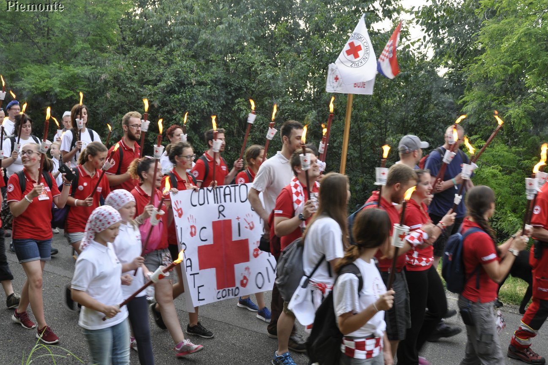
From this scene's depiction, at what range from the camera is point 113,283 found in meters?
3.76

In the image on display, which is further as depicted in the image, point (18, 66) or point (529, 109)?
point (18, 66)

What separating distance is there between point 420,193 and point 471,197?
502mm

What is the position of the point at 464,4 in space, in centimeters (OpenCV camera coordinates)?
(414, -388, 1299)

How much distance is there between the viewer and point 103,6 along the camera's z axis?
48.0 feet

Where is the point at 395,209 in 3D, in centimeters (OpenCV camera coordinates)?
(94, 21, 457)

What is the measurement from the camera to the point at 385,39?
13136 mm

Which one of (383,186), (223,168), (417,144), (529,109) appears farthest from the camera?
(529,109)

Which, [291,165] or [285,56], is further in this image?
[285,56]

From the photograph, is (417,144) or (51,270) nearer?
(417,144)

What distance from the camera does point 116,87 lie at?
45.7ft

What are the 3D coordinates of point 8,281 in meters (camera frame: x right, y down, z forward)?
(-2.76, 1.03, 5.99)

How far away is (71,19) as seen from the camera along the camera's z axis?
14.6 meters

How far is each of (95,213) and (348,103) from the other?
2763mm

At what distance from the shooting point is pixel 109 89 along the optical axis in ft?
46.0

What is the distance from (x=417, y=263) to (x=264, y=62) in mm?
9596

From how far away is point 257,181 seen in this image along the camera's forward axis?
556cm

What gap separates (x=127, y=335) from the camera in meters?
3.84

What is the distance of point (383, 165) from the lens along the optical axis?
13.1ft

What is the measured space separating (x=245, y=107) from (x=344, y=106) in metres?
2.19

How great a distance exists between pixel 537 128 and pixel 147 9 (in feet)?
33.3

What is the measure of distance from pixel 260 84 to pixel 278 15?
2.29 m

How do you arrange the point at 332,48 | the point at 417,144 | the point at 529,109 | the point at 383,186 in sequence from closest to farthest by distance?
the point at 383,186
the point at 417,144
the point at 529,109
the point at 332,48
